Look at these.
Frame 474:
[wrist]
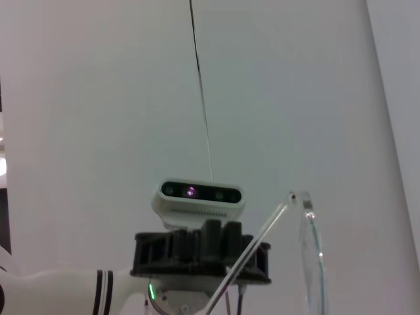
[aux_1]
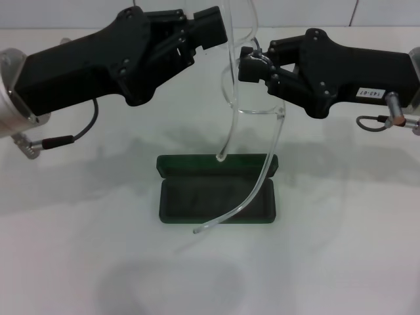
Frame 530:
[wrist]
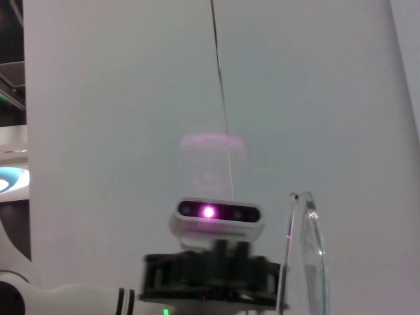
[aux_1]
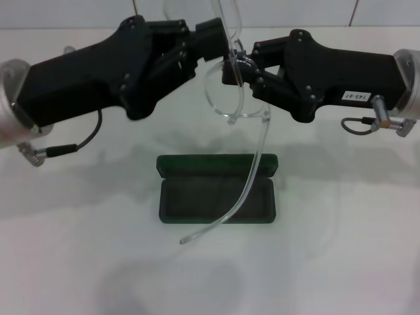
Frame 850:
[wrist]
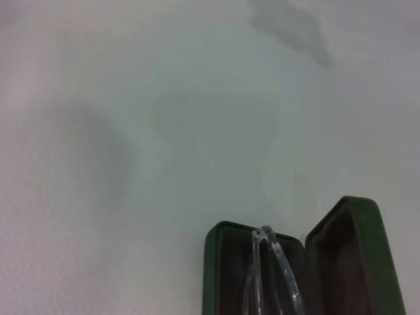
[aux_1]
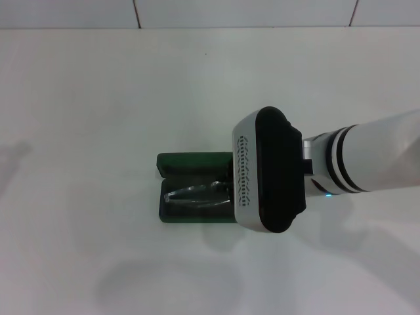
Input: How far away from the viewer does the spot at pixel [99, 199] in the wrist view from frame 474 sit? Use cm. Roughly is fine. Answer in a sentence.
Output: The spot at pixel [99, 199] in the wrist view from frame 474 lies at roughly 81 cm from the camera.
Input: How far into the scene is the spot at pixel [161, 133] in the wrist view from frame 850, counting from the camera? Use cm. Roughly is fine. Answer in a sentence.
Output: The spot at pixel [161, 133] in the wrist view from frame 850 lies at roughly 26 cm from the camera.
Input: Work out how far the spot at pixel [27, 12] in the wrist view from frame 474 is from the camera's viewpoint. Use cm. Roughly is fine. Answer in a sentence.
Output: Along the camera's viewing axis, the spot at pixel [27, 12] in the wrist view from frame 474 is 85 cm out.
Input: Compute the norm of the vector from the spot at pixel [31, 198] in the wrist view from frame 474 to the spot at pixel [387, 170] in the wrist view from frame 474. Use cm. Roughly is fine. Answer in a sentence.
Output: The Euclidean distance from the spot at pixel [31, 198] in the wrist view from frame 474 to the spot at pixel [387, 170] in the wrist view from frame 474 measures 74 cm.
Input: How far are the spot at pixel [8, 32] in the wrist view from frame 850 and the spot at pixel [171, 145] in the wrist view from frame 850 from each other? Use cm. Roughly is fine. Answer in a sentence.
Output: Going straight from the spot at pixel [8, 32] in the wrist view from frame 850 to the spot at pixel [171, 145] in the wrist view from frame 850 covers 13 cm.
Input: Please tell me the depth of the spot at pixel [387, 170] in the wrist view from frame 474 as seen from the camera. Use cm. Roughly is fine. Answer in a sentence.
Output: The distance between the camera and the spot at pixel [387, 170] in the wrist view from frame 474 comes out to 85 cm.
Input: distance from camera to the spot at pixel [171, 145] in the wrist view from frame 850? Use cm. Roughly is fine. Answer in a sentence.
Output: The photo places the spot at pixel [171, 145] in the wrist view from frame 850 at a depth of 26 cm.
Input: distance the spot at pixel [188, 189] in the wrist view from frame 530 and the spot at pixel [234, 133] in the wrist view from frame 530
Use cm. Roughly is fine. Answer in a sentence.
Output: As the crow flies, the spot at pixel [188, 189] in the wrist view from frame 530 to the spot at pixel [234, 133] in the wrist view from frame 530 is 15 cm.
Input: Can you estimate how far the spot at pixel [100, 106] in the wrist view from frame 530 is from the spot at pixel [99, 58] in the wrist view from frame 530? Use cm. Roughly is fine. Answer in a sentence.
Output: Measured point to point, the spot at pixel [99, 58] in the wrist view from frame 530 and the spot at pixel [100, 106] in the wrist view from frame 530 are 10 cm apart.
